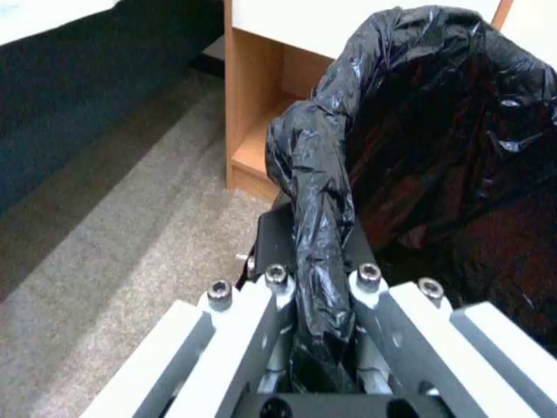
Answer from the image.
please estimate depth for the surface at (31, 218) Roughly 56.6 cm.
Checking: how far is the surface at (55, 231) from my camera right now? Roughly 55.6 cm.
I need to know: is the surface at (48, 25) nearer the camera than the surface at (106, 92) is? Yes.
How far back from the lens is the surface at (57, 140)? Roughly 36.4 cm.
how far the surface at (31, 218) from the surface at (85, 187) Roughly 10.4 cm.
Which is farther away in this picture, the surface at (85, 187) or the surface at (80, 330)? The surface at (85, 187).
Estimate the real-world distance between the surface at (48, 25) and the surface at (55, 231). Roughly 41.5 cm.
